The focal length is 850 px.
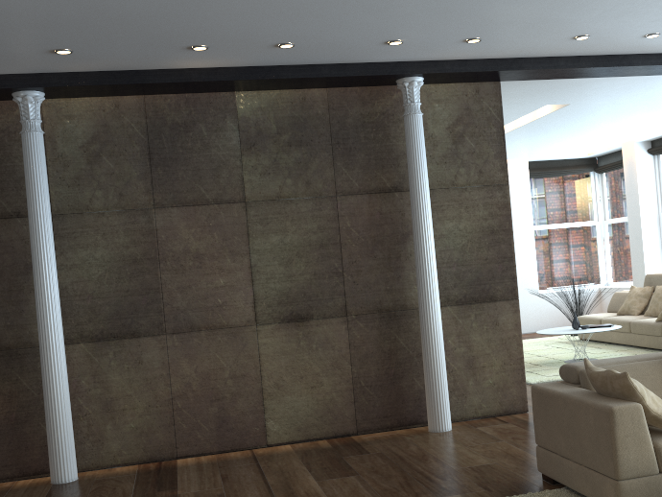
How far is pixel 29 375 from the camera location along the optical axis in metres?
6.61

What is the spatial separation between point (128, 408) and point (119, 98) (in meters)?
2.44

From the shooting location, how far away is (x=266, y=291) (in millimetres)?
6959

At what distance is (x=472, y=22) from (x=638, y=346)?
6.74 meters

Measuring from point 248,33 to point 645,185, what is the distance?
9481 millimetres

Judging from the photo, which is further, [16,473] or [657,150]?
[657,150]

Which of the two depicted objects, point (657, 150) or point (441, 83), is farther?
point (657, 150)

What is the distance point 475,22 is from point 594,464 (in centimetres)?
308

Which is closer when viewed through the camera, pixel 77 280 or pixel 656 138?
pixel 77 280

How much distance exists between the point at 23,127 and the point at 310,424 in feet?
10.5

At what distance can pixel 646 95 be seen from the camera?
30.3 feet

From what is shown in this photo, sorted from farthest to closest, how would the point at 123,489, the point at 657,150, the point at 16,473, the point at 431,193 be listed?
1. the point at 657,150
2. the point at 431,193
3. the point at 16,473
4. the point at 123,489

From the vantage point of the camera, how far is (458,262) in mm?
7265

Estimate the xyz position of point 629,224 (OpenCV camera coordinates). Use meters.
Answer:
(4.87, -0.40, 13.67)

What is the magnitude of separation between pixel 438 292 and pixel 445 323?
0.91 feet

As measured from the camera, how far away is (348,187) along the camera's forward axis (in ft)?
23.4

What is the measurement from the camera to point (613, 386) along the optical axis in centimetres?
433

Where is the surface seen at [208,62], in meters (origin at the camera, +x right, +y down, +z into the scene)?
(-0.90, -1.37, 6.38)

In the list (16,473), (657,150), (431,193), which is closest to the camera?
(16,473)

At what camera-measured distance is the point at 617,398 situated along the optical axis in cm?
439

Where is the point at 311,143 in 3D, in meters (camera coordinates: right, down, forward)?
(-0.16, -0.87, 7.07)

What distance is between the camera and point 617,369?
4.89m

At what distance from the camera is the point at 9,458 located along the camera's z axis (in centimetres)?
656
